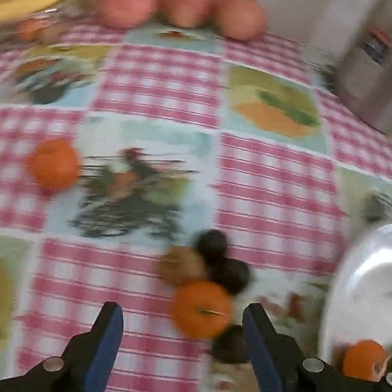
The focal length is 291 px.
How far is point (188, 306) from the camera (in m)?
0.161
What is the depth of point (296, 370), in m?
0.074
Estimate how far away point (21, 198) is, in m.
0.201
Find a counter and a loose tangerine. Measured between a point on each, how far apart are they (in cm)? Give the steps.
Counter: pixel (273, 192), depth ≈ 23.1 cm
Loose tangerine: pixel (201, 308), depth ≈ 16.0 cm
Offset in the image plane ≈ 10.1 cm
Depth offset = 23.1 − 16.0 = 7.1 cm
Straight-line distance = √(offset in the image plane² + depth offset²) = √(10.1² + 7.1²) = 12.3 cm
